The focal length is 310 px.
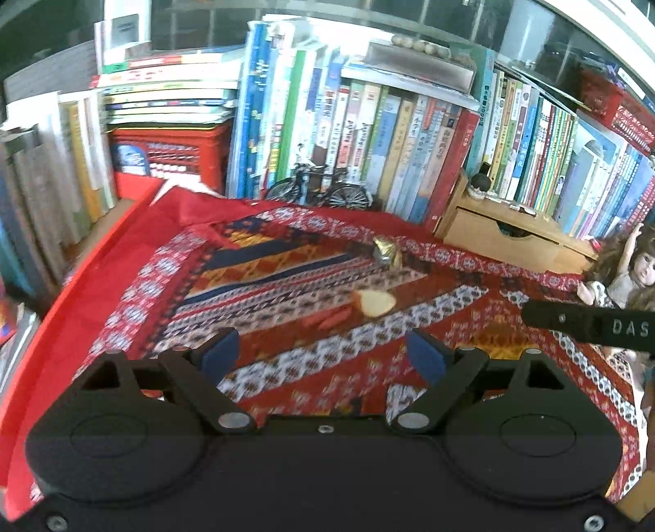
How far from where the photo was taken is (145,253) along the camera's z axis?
1.147 ft

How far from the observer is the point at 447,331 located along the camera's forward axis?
0.374 metres

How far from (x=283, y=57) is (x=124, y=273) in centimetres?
34.5

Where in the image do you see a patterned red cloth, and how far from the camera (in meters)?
(254, 286), 0.373 meters

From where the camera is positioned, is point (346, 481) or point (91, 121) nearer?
point (346, 481)

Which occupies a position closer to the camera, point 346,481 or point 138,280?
point 346,481

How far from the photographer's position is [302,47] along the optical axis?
34.8cm

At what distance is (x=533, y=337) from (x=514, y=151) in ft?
1.007

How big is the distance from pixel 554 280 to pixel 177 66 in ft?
2.436

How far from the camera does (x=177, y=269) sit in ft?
1.186

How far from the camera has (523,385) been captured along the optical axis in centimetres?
6.5

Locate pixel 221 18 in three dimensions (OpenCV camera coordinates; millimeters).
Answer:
(-244, -565, 525)

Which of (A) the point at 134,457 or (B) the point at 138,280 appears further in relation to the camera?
(B) the point at 138,280

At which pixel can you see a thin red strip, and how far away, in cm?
(337, 318), 36.1 cm

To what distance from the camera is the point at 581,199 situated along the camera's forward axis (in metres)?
0.407

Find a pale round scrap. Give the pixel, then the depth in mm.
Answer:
[376, 304], 379 mm

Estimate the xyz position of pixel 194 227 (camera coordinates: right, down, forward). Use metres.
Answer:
(-0.187, -0.046, 0.412)

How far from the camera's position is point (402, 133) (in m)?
0.438

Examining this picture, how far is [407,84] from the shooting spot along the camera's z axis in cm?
36.2

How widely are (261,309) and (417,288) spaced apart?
0.216m
